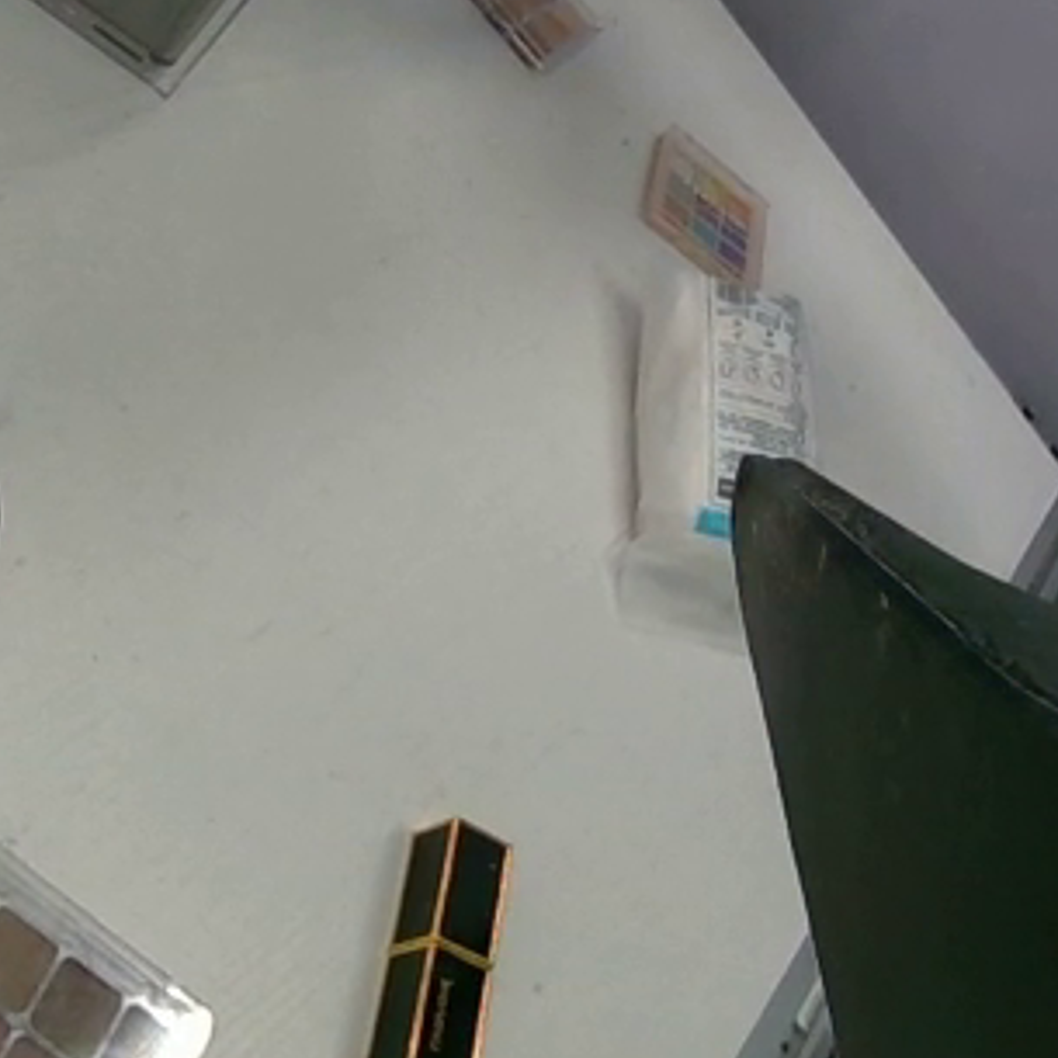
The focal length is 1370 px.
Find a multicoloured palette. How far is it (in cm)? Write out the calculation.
Location: (702, 206)
Endpoints: (653, 167), (762, 258)
Size in pixels = sqrt((762 - 653)^2 + (258 - 167)^2) = 142 px
Actual size ≈ 7.7 cm
Depth = focal length * actual size / size in pixels = 1370 * 7.7 / 142 = 74.3 cm
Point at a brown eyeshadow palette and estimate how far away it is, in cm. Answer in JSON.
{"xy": [19, 1014], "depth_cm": 32.5}
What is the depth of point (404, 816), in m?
0.423
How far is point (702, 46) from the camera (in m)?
0.787
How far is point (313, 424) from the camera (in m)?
0.478
